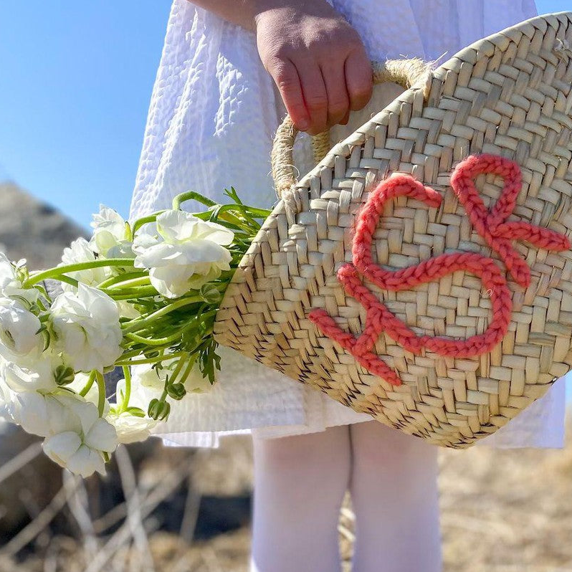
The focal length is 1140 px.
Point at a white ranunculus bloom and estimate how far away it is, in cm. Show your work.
Pixel: (183, 251)
Endpoints: (135, 259), (230, 244)
Size in the image = √((230 − 135)² + (259 − 244)²) = 96 px
Real size ≈ 6.3 cm
Depth = focal length × real size / size in the image = 1140 × 6.3 / 96 = 74.8 cm
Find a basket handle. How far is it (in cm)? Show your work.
Pixel: (321, 140)
Endpoints: (272, 170), (418, 59)
Size in the image = √((418 − 272)² + (170 − 59)²) = 183 px
Real size ≈ 12.9 cm
Depth = focal length × real size / size in the image = 1140 × 12.9 / 183 = 80.4 cm
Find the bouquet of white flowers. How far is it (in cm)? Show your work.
Pixel: (112, 327)
Endpoints: (6, 419), (244, 206)
Size in the image = √((244 − 6)² + (419 − 206)²) = 319 px
Real size ≈ 21.2 cm
Depth = focal length × real size / size in the image = 1140 × 21.2 / 319 = 75.8 cm
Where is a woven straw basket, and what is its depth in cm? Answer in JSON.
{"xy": [444, 244], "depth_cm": 73.5}
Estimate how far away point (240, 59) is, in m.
0.888
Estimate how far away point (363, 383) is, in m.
0.765
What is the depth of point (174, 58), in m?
0.943
